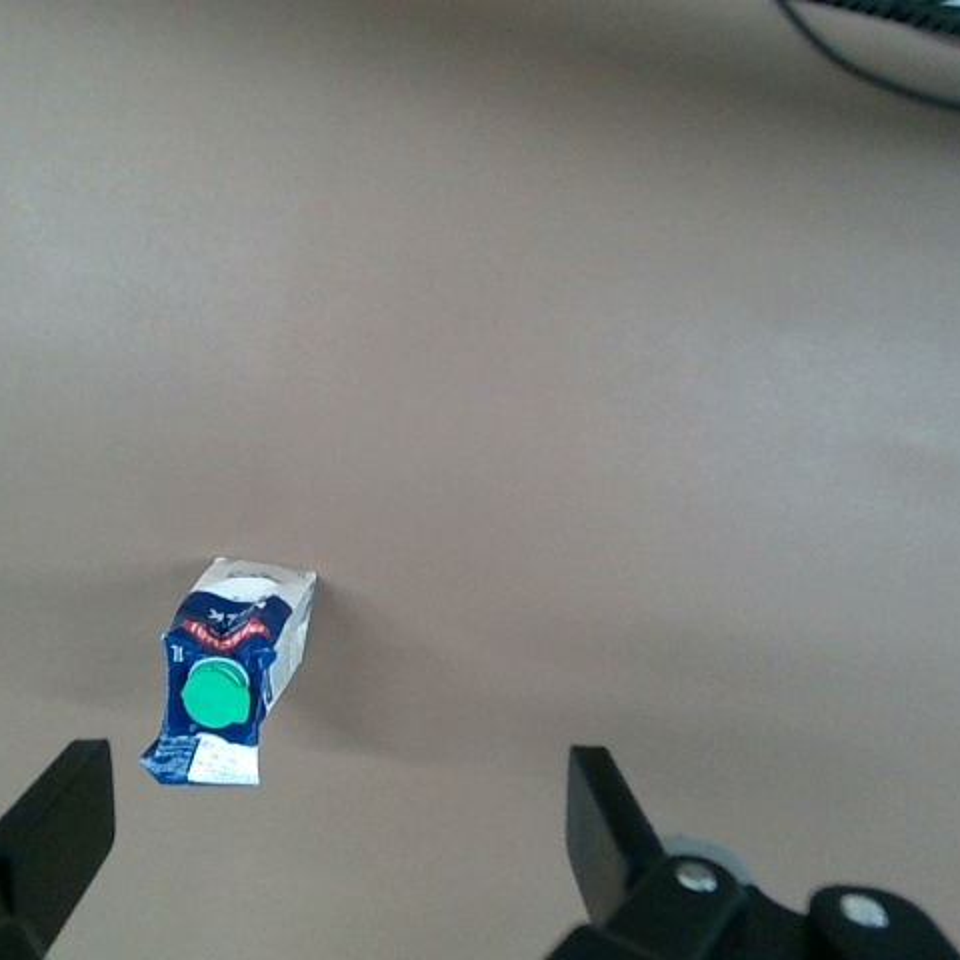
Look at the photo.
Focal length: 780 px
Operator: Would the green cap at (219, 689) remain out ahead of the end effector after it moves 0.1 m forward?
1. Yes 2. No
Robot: 1. Yes
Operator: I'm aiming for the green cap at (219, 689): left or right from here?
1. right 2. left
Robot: 2. left
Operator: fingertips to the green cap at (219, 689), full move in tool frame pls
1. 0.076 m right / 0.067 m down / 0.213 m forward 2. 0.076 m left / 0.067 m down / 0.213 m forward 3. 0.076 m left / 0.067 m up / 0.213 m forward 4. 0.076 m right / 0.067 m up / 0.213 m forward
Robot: 2. 0.076 m left / 0.067 m down / 0.213 m forward
